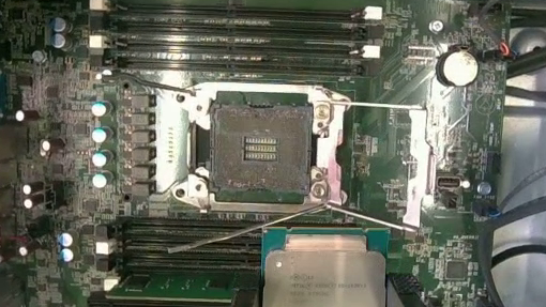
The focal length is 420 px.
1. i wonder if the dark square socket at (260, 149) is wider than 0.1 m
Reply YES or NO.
NO
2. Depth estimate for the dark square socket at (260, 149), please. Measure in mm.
The dark square socket at (260, 149) sits about 250 mm away.
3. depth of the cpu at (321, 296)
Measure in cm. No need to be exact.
That's 14 cm.
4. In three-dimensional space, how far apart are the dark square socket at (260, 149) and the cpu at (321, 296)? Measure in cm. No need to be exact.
That's roughly 12 cm.
